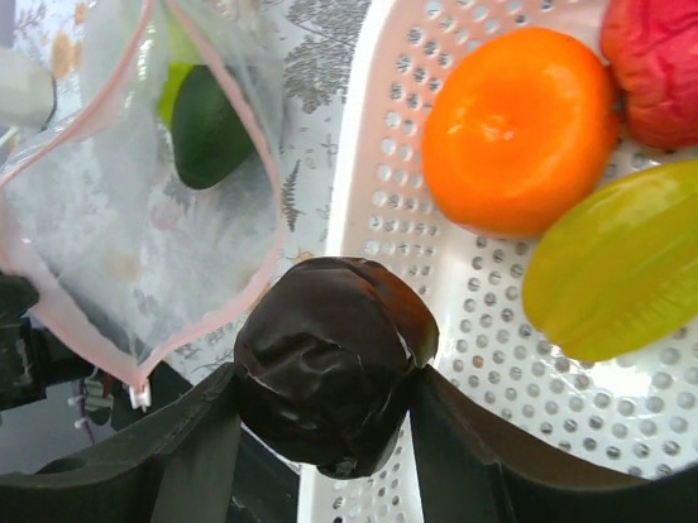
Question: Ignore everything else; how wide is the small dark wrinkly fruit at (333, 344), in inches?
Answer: About 1.8 in.

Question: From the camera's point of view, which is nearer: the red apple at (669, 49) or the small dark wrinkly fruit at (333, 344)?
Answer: The small dark wrinkly fruit.

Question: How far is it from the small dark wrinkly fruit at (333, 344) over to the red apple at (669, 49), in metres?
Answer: About 0.146 m.

